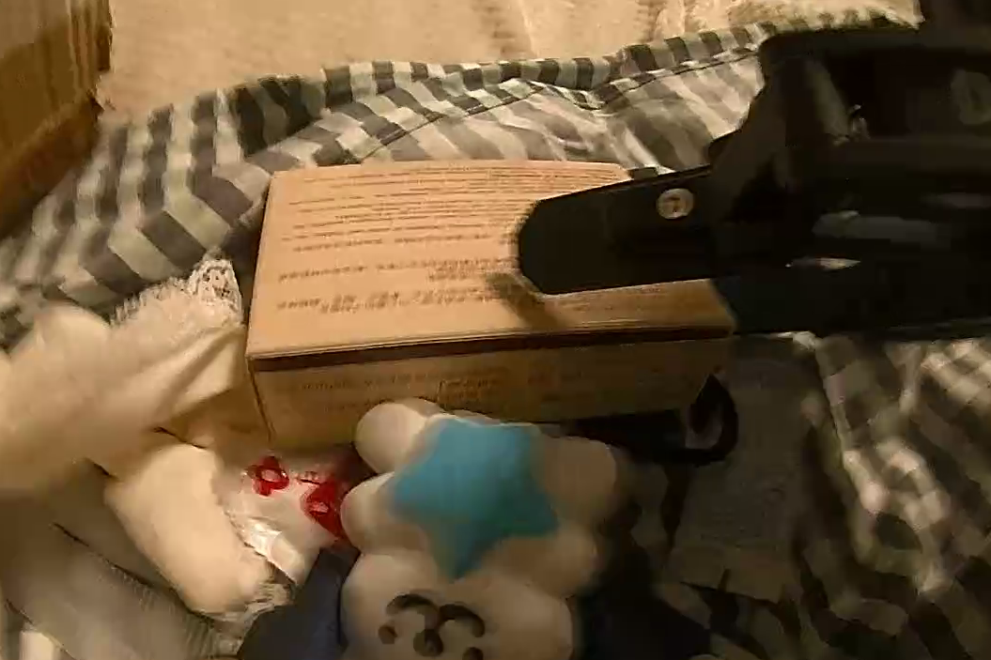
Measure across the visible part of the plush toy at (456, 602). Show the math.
True size ≈ 4.0 cm
Edges: (346, 584), (573, 622)
Apparent size = √((573 − 346)² + (622 − 584)²) = 230 px
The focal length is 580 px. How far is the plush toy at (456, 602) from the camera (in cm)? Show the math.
Depth = focal length × true size / apparent size = 580 × 4.0 / 230 = 10.1 cm
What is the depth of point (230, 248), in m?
0.144
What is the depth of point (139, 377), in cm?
9.8
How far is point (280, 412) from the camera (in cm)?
11.4
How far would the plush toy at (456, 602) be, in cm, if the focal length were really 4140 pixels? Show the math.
Depth = focal length × true size / apparent size = 4140 × 4.0 / 230 = 72.0 cm
